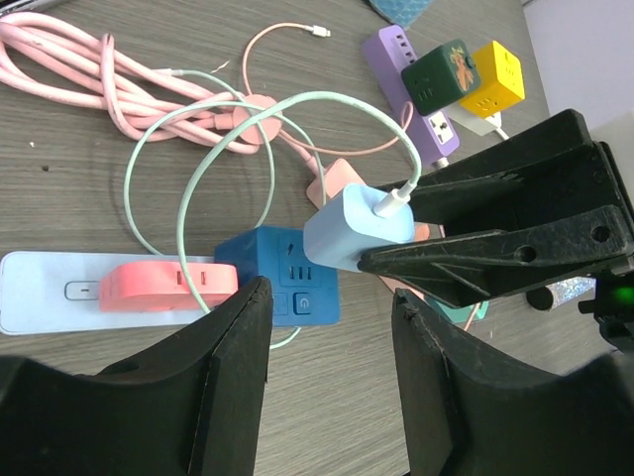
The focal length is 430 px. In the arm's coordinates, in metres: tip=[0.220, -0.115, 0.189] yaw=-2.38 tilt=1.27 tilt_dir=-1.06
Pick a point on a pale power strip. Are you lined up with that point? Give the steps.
Pale power strip: pixel (40, 292)
Going straight down, the gripper lands at: (164, 331)
Error right in the picture ≈ -0.075 m
Error up in the picture ≈ 0.014 m
Picture right, in the arm's axes = (cos(yaw), sin(yaw)) = (cos(-2.38), sin(-2.38)) = (-0.724, -0.690)
Picture up, in the arm's axes = (-sin(yaw), cos(yaw)) = (0.690, -0.724)
Move = error right · picture right + error up · picture up = -0.075 · (-0.724, -0.690) + 0.014 · (0.690, -0.724) = (0.064, 0.042) m
Goal = tip + move = (0.220, -0.115) + (0.064, 0.042) = (0.284, -0.073) m
Length of the move = √(0.064² + 0.042²) = 0.077 m
Lined up (within 0.02 m)? 0.077 ≥ 0.02, so no
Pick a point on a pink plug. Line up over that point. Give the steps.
Pink plug: pixel (163, 284)
Going straight down, the gripper lands at: (164, 331)
Error right in the picture ≈ -0.029 m
Error up in the picture ≈ 0.015 m
Picture right, in the arm's axes = (cos(yaw), sin(yaw)) = (cos(-2.38), sin(-2.38)) = (-0.724, -0.690)
Picture up, in the arm's axes = (-sin(yaw), cos(yaw)) = (0.690, -0.724)
Move = error right · picture right + error up · picture up = -0.029 · (-0.724, -0.690) + 0.015 · (0.690, -0.724) = (0.031, 0.009) m
Goal = tip + move = (0.220, -0.115) + (0.031, 0.009) = (0.251, -0.106) m
Length of the move = √(0.031² + 0.009²) = 0.032 m
Lined up before the move (within 0.02 m)? 0.032 ≥ 0.02, so no
